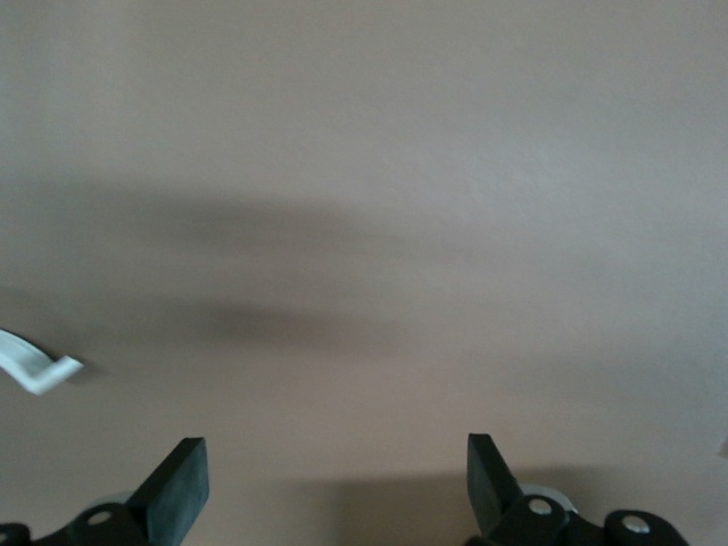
Report the distance the white curved strip lies ahead of the fingertips along the gripper's heading. Report lengths in inches. No need to be exact. Reply in plain English. Answer: 6 in along the approach axis.
The gripper must shift which way to line up with the white curved strip, left or right? Reply in plain English. Answer: Left!
